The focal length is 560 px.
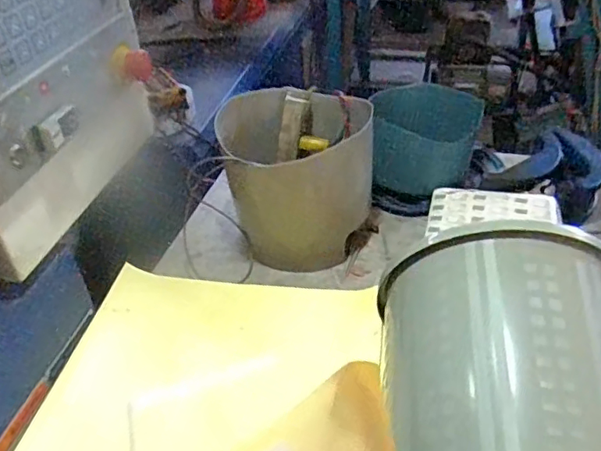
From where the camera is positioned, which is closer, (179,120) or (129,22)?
(129,22)

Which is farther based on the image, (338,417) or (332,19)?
(332,19)

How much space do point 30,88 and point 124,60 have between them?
0.170 m

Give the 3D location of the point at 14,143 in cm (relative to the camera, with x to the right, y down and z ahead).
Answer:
(-28.6, -8.2, 56.2)

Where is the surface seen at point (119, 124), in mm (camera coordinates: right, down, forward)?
(-237, -133, 739)

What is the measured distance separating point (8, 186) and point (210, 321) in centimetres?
33.1

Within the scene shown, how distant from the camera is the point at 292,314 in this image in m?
0.794

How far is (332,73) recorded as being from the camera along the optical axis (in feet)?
6.876

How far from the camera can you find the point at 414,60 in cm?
248.0

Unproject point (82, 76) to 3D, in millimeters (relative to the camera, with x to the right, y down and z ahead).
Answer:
(-257, -175, 664)

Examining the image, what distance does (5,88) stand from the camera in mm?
554

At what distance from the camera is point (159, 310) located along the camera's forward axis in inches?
30.92

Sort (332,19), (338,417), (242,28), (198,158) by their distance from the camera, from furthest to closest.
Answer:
(332,19), (242,28), (198,158), (338,417)

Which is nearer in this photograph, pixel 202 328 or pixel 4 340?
pixel 4 340

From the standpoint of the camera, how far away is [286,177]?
754 mm

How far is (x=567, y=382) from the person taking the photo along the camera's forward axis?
1.288ft

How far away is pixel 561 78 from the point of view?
6.066ft

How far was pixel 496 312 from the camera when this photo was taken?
1.437ft

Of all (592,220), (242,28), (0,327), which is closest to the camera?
(0,327)

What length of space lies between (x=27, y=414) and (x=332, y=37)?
5.647 feet

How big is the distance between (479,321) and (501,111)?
67.00 inches

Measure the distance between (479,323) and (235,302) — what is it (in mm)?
438
